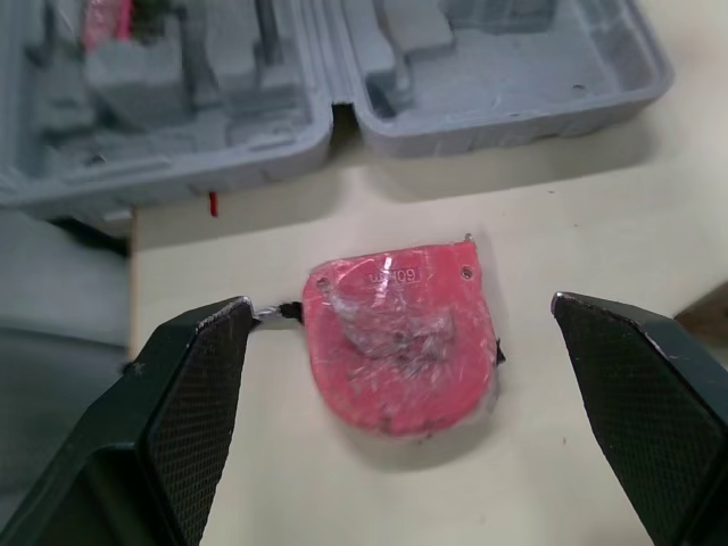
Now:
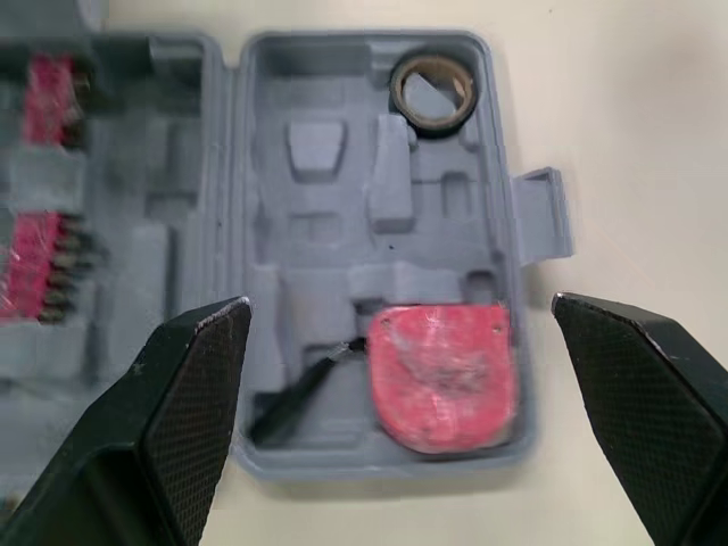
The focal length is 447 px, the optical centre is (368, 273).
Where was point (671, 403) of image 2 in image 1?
on the gripper
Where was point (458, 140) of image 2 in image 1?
out of view
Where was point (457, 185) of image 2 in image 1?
out of view
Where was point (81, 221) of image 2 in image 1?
out of view
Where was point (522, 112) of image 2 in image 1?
out of view
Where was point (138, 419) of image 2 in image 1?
on the gripper
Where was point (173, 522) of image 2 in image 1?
on the gripper
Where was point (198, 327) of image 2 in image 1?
on the gripper
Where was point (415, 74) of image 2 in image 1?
out of view
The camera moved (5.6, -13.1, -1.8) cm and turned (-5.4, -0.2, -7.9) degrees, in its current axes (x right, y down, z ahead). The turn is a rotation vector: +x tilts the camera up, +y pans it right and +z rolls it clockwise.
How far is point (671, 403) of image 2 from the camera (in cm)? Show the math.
Match in image 1: it moves with the camera, so can't triangulate
Estimated depth: about 6.4 cm
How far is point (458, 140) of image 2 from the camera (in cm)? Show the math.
Match in image 1: out of view, so can't triangulate
Estimated depth: about 22.2 cm
